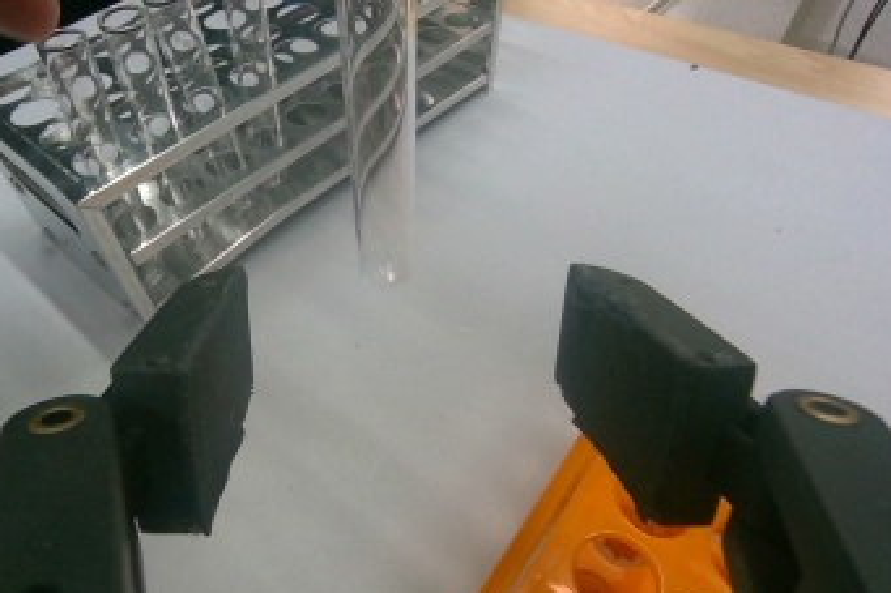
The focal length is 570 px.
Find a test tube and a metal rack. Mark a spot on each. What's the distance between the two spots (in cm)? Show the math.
Test tube: pixel (64, 50), depth ~ 17.1 cm
Metal rack: pixel (241, 189), depth ~ 23.5 cm
Gap across the image ~ 4.9 cm
Depth gap = 23.5 - 17.1 = 6.4 cm
Total distance = sqrt(gap across the image**2 + depth gap**2) = sqrt(4.9**2 + 6.4**2) = 8.1 cm
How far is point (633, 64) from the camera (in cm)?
35.0
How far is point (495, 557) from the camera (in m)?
0.176
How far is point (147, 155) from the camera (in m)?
0.197
